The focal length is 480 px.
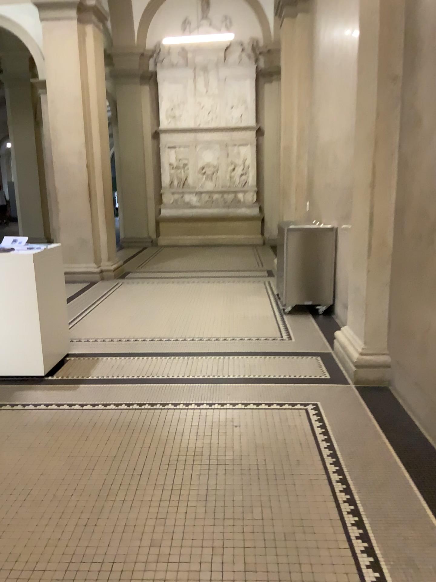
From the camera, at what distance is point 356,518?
2133mm

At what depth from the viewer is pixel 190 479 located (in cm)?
244

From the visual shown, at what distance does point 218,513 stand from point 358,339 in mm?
1956

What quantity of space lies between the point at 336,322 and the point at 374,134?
79.7 inches

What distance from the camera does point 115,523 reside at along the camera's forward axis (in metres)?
2.14

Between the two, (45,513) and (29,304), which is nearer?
(45,513)

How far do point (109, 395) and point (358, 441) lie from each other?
175cm

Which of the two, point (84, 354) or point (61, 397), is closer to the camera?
point (61, 397)

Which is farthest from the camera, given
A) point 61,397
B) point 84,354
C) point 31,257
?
point 84,354

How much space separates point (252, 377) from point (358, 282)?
111 centimetres

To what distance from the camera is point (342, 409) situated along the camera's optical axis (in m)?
3.17

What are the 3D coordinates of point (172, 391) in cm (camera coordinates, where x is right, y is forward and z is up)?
(-33, 354, -78)

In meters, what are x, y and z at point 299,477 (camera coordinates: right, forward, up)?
(0.42, 2.45, -0.98)

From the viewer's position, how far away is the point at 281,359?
412 centimetres

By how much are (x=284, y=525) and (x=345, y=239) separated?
9.88ft

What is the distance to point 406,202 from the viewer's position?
10.6 ft

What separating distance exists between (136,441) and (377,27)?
3.09 meters

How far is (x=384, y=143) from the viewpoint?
332 centimetres

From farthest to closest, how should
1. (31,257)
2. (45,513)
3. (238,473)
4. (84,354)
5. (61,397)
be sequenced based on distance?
(84,354), (31,257), (61,397), (238,473), (45,513)

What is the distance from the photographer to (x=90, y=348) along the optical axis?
4496 millimetres

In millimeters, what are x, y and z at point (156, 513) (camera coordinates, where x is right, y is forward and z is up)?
(-274, 2189, -1040)

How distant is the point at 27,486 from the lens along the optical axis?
2408 millimetres
